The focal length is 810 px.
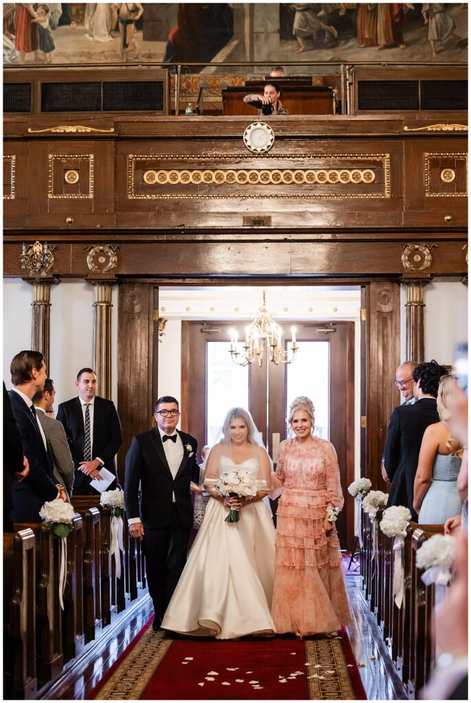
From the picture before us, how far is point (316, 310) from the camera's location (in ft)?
39.7

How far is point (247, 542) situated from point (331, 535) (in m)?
0.69

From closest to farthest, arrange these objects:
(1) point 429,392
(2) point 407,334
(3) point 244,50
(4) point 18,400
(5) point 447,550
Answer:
(5) point 447,550 < (4) point 18,400 < (1) point 429,392 < (2) point 407,334 < (3) point 244,50

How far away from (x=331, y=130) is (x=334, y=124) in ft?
0.27

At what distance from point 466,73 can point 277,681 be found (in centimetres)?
687

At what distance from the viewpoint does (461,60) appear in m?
10.1

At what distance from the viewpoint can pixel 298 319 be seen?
39.9 feet

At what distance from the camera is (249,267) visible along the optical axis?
8.79m

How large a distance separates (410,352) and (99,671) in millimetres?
4776

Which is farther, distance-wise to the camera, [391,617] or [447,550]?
[391,617]

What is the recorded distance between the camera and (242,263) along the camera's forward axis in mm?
8773

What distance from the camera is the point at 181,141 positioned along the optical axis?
8820mm

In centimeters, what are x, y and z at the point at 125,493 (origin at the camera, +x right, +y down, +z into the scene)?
(-89, 116, 662)

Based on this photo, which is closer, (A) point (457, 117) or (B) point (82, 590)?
(B) point (82, 590)

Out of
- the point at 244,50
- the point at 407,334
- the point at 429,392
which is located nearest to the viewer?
the point at 429,392

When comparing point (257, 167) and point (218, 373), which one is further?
point (218, 373)

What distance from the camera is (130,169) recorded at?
8805 millimetres

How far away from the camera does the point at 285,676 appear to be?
5.25 m

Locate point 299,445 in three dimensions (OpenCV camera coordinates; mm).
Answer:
(521, 775, 6691)

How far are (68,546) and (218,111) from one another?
6.38 meters

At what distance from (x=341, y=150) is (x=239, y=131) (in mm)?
1113

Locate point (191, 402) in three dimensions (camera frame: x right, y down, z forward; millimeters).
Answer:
(-666, 769, 12258)

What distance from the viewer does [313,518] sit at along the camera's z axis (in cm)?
651
